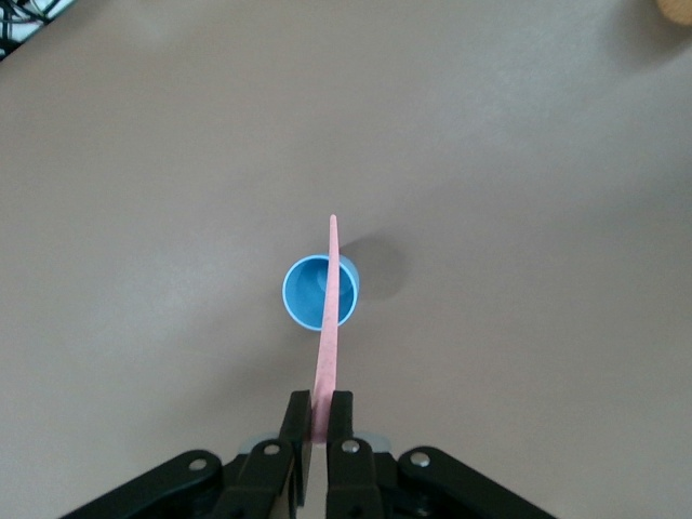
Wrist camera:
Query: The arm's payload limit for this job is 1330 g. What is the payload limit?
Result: 1330 g
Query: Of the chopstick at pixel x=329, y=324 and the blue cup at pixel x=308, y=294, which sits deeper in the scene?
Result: the blue cup
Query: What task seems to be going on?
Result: The gripper seems to be bringing a pink stick to a blue cup.
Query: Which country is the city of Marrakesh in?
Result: Morocco
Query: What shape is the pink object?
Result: It is long and thin, tapering towards one end.
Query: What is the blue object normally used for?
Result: Holding drinks
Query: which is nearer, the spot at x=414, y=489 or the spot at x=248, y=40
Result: the spot at x=414, y=489
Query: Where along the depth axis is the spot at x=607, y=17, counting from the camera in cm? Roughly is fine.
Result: about 44 centimetres
